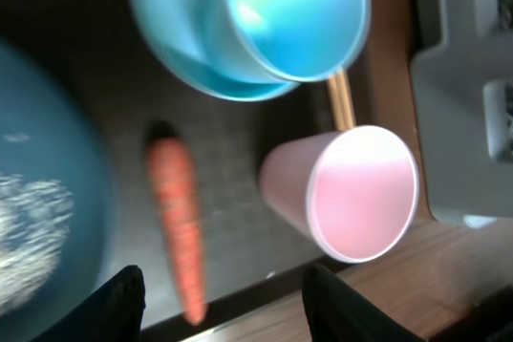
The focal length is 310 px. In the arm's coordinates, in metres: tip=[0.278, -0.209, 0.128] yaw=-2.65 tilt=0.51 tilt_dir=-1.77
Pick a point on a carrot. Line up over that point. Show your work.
Carrot: pixel (171, 168)
Going straight down, the gripper lands at: (164, 211)
Error right in the picture ≈ 0.003 m
Error up in the picture ≈ 0.028 m
Picture right, in the arm's axes = (cos(yaw), sin(yaw)) = (cos(-2.65), sin(-2.65)) = (-0.882, -0.472)
Picture up, in the arm's axes = (-sin(yaw), cos(yaw)) = (0.472, -0.882)
Move = error right · picture right + error up · picture up = 0.003 · (-0.882, -0.472) + 0.028 · (0.472, -0.882) = (0.011, -0.026) m
Goal = tip + move = (0.278, -0.209) + (0.011, -0.026) = (0.289, -0.235) m
Length of the move = √(0.011² + (-0.026)²) = 0.028 m
Lined up before the move (within 0.02 m)? 0.028 ≥ 0.02, so no
